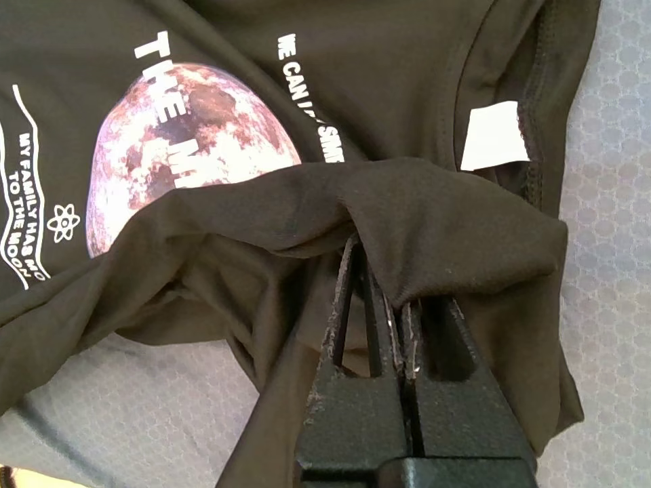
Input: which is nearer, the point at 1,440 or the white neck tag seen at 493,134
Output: The white neck tag seen at 493,134.
